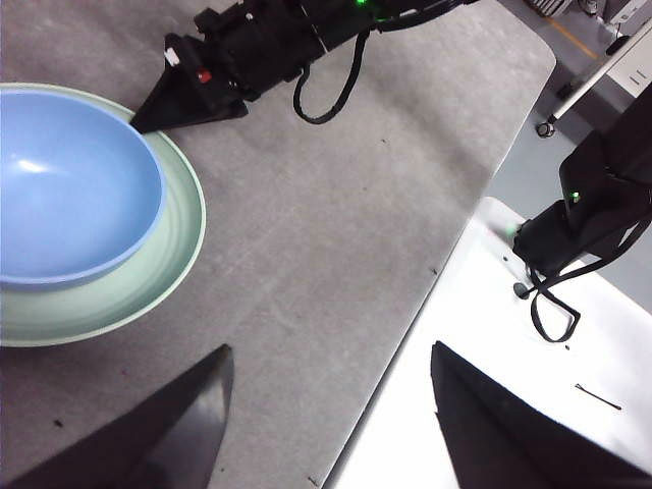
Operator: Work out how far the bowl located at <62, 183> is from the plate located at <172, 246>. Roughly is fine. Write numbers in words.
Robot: eighty-four millimetres
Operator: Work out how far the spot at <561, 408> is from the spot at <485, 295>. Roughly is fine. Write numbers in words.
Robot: one hundred twenty millimetres
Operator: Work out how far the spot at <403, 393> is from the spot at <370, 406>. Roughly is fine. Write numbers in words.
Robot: thirty-three millimetres
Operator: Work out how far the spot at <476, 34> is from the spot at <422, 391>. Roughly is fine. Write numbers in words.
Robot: six hundred eight millimetres
